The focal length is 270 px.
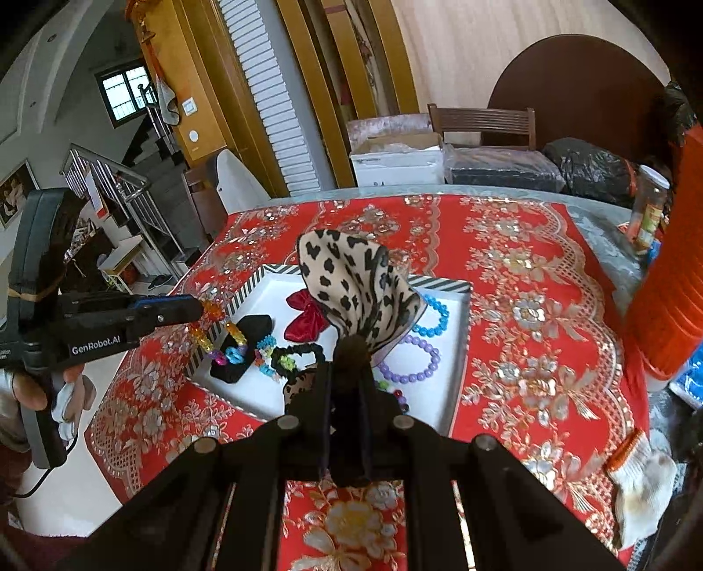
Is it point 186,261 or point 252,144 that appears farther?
point 186,261

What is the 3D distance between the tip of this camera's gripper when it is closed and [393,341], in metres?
0.033

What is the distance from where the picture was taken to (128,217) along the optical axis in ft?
6.803

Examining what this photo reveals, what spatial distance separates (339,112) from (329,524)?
50.10 inches

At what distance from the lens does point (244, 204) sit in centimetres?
113.8

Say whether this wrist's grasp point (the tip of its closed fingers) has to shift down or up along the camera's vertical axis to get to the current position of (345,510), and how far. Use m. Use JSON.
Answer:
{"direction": "down", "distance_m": 0.157}

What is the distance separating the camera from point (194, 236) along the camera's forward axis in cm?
229.3

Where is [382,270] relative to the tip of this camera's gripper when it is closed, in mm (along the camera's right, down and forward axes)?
(20, -52, 2)

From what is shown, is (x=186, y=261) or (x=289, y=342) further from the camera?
(x=186, y=261)

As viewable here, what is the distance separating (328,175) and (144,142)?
3752mm

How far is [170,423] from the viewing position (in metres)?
0.301

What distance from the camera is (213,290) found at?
0.500 meters

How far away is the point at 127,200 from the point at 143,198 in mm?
159

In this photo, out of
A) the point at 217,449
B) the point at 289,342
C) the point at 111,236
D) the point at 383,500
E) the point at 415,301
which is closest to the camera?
the point at 217,449

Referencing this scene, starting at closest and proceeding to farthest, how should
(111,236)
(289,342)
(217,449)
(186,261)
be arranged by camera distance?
1. (217,449)
2. (289,342)
3. (186,261)
4. (111,236)

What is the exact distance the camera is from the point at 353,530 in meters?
0.177

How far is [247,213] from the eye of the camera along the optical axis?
2.302 ft

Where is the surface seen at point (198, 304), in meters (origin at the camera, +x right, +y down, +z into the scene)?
(-0.112, 0.003, 0.194)

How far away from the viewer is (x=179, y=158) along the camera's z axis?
9.185 feet

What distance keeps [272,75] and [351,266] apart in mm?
1200

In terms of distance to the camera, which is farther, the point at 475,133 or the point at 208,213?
the point at 208,213

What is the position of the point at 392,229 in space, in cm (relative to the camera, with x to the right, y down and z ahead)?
(9.8, -13.2, 48.6)

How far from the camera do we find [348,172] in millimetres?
1115

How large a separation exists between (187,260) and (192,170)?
3.881 feet

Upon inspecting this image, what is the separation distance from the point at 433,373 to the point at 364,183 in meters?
0.620

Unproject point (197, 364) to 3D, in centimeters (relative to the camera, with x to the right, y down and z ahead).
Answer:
(-19.9, 9.0, 33.4)

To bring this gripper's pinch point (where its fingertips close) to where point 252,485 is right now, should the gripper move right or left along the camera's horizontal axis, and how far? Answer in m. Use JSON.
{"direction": "left", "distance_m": 0.022}
